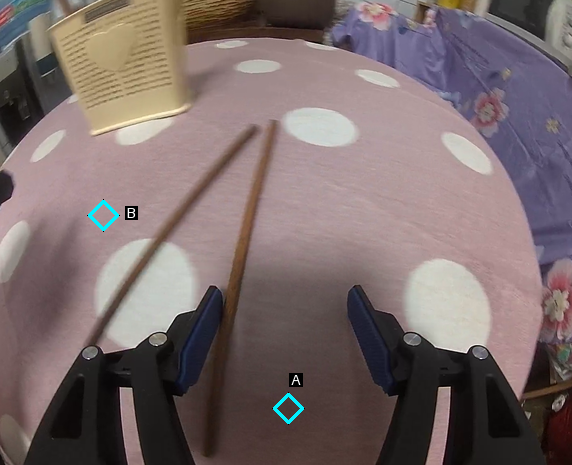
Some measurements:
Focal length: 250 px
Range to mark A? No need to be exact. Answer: 95 mm
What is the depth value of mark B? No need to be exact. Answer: 151 mm
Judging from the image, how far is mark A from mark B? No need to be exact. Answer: 176 mm
